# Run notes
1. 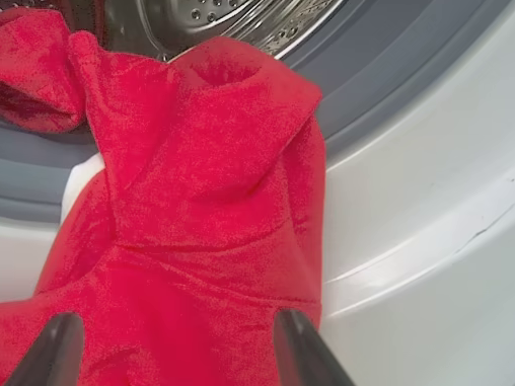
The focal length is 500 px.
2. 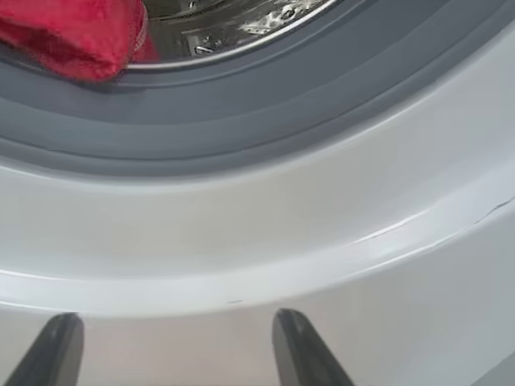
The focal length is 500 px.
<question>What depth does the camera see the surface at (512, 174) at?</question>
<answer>About 10.3 inches.</answer>
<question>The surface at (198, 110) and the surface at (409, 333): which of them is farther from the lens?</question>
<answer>The surface at (409, 333).</answer>
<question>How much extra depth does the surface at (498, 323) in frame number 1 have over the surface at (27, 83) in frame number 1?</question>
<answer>About 3.0 inches.</answer>
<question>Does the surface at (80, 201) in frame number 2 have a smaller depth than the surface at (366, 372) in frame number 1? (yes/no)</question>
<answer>Yes.</answer>
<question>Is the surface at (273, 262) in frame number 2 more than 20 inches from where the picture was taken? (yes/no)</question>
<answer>No.</answer>
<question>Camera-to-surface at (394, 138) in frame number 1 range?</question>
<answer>About 9.4 inches.</answer>
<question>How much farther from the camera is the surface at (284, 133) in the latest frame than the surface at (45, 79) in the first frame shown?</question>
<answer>1.3 inches.</answer>
